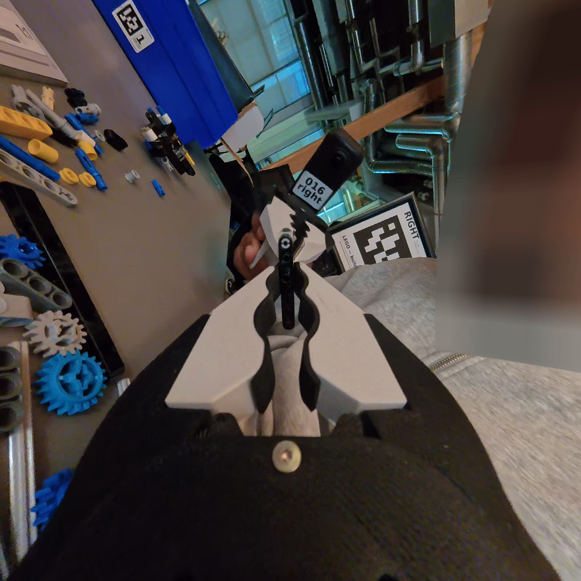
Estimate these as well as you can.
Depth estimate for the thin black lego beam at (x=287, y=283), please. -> 0.133 m
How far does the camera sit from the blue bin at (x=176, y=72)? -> 0.341 m
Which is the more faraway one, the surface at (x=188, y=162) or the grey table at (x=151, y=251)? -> the surface at (x=188, y=162)
